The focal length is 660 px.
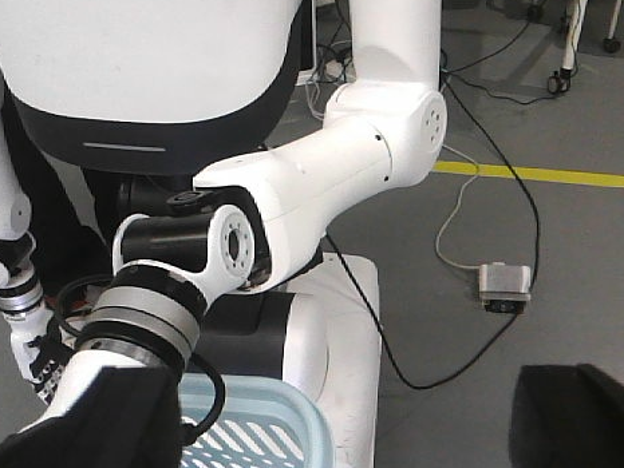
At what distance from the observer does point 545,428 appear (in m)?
0.100

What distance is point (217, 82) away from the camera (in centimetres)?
56.5

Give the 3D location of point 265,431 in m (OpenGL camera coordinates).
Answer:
(-0.032, -0.138, -0.464)

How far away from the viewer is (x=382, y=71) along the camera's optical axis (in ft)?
1.894

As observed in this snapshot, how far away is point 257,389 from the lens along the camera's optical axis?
1.486 ft

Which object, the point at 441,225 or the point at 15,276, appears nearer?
the point at 15,276

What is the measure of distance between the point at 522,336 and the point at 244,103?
1056 mm

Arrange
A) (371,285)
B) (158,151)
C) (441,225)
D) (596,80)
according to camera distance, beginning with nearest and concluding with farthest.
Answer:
(158,151) < (371,285) < (441,225) < (596,80)

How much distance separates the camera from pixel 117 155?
24.09 inches

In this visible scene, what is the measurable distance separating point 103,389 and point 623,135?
2.147m

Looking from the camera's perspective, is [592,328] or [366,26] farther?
[592,328]

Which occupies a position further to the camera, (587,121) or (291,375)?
(587,121)

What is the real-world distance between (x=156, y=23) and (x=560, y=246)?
1.359 m

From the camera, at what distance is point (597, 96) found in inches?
84.98

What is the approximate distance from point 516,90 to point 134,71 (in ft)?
6.194

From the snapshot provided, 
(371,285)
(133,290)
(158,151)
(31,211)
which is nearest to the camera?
(133,290)

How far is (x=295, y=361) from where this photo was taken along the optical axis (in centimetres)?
91.7

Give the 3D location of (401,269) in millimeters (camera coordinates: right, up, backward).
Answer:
(219, -88, -1611)

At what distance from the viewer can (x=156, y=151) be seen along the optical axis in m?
0.603

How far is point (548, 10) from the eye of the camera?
2.637 meters

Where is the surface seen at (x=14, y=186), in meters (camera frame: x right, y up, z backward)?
(-0.359, 0.058, -0.824)

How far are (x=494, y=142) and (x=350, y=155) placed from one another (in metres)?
1.576

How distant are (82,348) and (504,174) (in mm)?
1668
